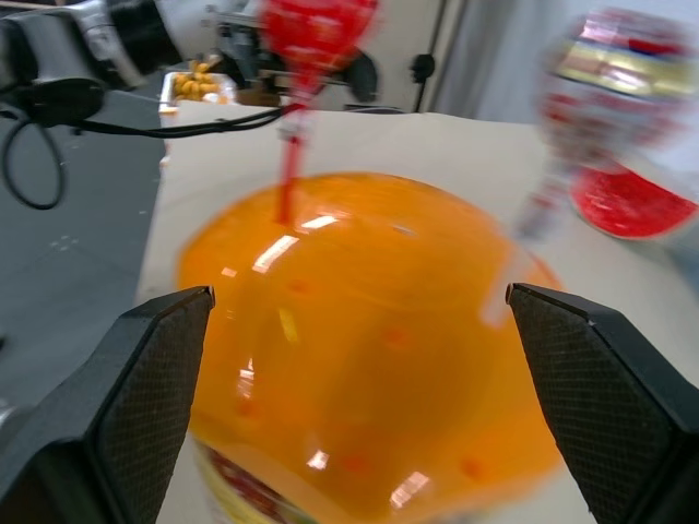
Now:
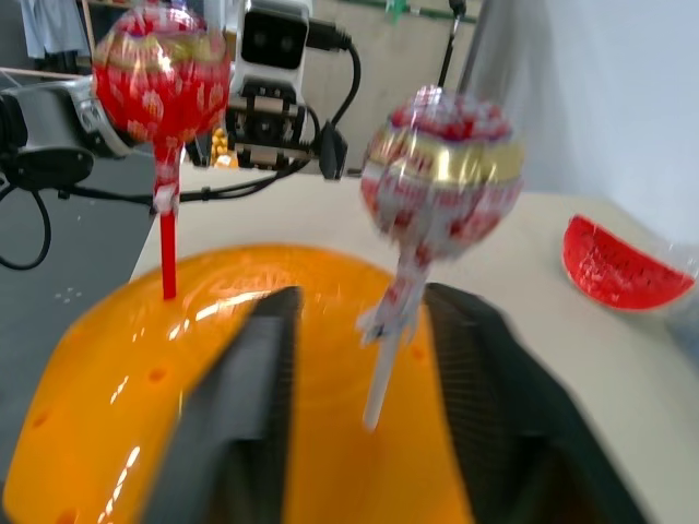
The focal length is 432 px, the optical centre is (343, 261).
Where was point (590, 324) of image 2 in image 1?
[597, 252]
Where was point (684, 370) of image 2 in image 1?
[683, 291]
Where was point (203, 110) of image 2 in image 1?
moved
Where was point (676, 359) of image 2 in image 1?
[676, 281]
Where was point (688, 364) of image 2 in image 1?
[687, 285]
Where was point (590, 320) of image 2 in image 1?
[597, 248]
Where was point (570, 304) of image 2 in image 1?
[578, 233]
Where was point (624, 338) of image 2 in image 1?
[628, 264]
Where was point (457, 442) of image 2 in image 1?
on the gripper
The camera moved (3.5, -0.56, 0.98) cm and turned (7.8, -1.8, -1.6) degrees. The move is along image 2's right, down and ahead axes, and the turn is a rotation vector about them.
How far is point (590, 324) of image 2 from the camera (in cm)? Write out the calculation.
In image 1: (597, 252)
Lens distortion: small
Without the rotation = (597, 252) rotated by (-7.8, 1.8, 1.6) degrees = (617, 319)
Shift in x = 617 - 590 = 27 px
Pixels from centre = 617 - 343 = 274 px
Depth = (focal length * move right - pixels from centre * move ahead) / shift = (432 * 3.5 - 274 * 0.98) / 27 = (1512 - 268.52) / 27 = 1243.48 / 27 = 46.1 cm
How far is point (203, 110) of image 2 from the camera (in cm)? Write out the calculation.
In image 1: it moved, so can't triangulate
Depth ≈ 19.3 cm
